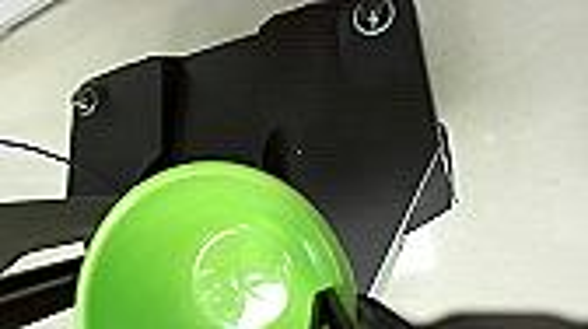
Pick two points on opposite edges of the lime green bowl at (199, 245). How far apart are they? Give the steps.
Physical size ≈ 11.4 cm
Edges: (92, 245), (337, 245)
Size in pixels = 337 - 92 = 245 px
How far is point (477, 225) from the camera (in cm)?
63.2
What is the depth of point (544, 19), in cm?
60.4
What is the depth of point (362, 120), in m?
0.42
